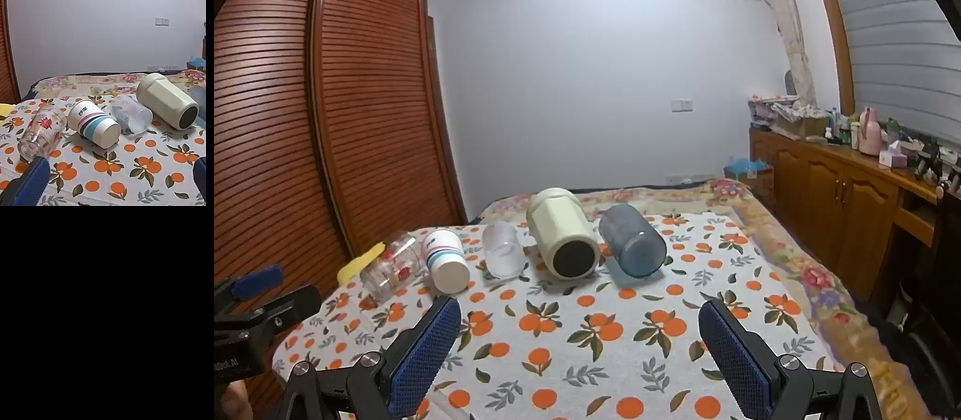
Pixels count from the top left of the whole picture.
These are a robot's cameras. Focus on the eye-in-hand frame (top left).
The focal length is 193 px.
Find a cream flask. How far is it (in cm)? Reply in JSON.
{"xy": [166, 101], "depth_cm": 38.9}
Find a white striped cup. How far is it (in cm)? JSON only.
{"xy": [92, 123], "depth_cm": 33.2}
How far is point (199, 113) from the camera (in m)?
0.42
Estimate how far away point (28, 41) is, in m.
2.04
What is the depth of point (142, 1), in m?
2.01
